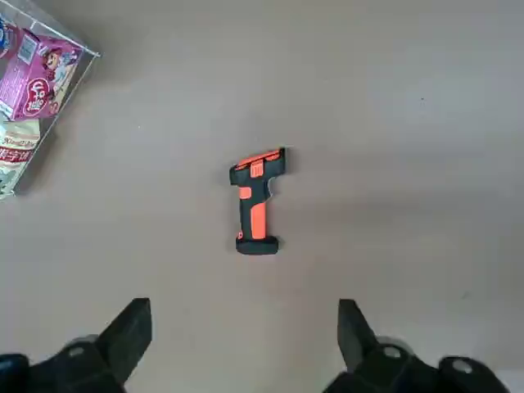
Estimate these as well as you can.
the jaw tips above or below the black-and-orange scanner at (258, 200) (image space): below
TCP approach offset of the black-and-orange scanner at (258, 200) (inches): 16
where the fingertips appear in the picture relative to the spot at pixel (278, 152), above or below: below
